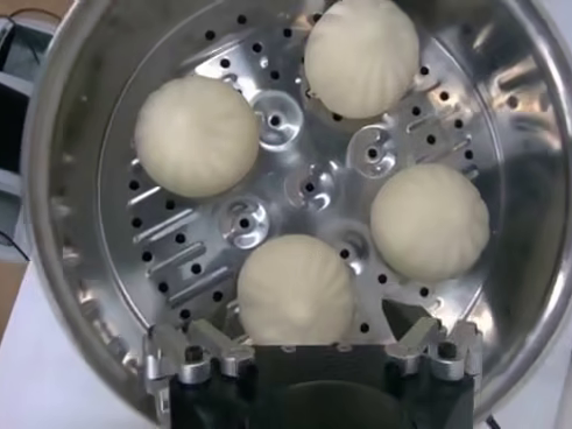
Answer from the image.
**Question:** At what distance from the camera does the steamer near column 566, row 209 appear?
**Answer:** 20.5 cm

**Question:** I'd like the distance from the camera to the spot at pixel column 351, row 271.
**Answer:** 25.9 cm

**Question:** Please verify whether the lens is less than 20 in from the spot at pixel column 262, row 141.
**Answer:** yes

